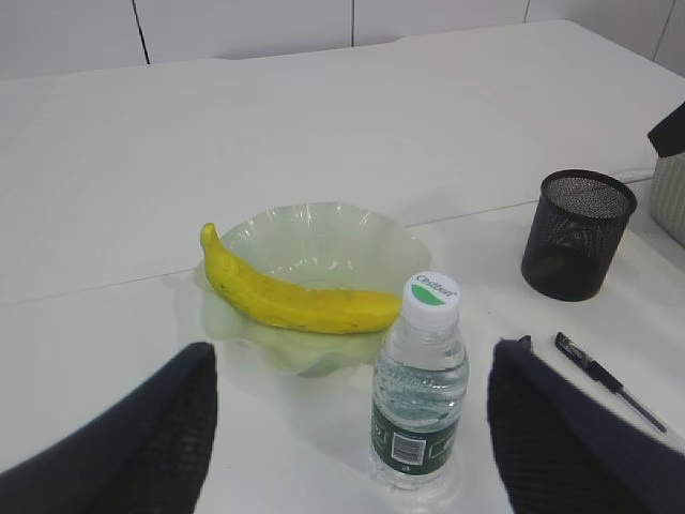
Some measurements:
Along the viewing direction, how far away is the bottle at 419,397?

31.8 cm

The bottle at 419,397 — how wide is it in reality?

5.6 cm

